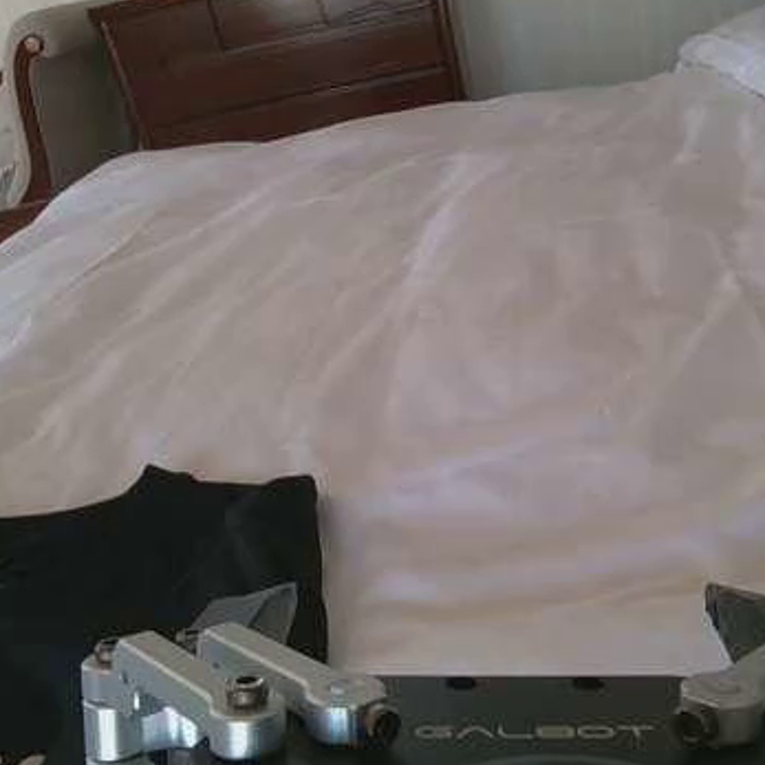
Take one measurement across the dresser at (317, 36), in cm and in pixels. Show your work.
Actual size ≈ 113.5 cm
Endpoints: (120, 79), (448, 9)
Apparent size = √((448 - 120)² + (79 - 9)²) = 335 px
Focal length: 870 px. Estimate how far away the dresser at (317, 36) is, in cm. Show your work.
Depth = focal length × actual size / apparent size = 870 × 113.5 / 335 = 294.8 cm
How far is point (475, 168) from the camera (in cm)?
101.2
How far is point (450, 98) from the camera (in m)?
2.886
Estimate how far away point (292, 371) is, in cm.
63.9
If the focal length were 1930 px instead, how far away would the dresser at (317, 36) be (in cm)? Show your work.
Depth = focal length × actual size / apparent size = 1930 × 113.5 / 335 = 653.9 cm
